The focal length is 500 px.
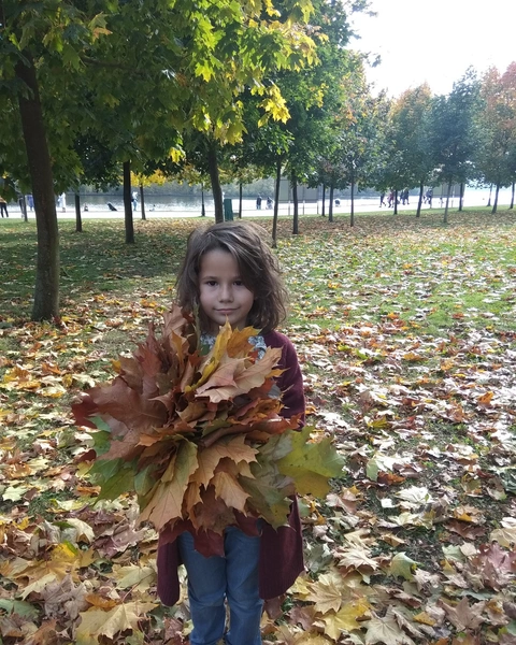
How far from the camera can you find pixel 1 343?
18.5ft

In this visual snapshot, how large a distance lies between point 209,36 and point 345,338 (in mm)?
3740

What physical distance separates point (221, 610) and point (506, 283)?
329 inches

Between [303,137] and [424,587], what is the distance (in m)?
13.7

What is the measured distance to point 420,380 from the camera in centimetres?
451

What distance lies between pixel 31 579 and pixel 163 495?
1.56 meters

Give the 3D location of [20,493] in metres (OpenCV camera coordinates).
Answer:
(-1.42, 1.02, 2.99)

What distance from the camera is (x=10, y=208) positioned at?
44.4 meters

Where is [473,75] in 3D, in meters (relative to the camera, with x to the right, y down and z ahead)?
(9.79, -11.21, 22.72)

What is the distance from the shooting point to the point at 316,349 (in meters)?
5.46

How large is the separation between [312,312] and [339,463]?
5.72m

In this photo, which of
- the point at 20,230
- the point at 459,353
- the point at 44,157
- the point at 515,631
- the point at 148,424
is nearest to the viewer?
the point at 148,424

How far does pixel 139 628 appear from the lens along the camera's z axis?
2.14 metres

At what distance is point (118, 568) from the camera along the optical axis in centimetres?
244

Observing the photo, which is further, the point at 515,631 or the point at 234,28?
the point at 234,28

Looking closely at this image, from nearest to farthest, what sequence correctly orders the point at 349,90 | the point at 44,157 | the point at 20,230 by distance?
the point at 44,157
the point at 20,230
the point at 349,90

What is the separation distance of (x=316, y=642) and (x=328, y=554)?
1.70 ft

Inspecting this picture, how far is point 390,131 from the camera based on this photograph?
28.1 meters

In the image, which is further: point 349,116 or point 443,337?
point 349,116

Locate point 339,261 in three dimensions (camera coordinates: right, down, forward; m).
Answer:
(1.95, -1.46, 12.02)

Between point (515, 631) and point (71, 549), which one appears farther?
point (71, 549)

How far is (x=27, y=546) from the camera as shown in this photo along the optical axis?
8.42 ft

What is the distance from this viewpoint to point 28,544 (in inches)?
102
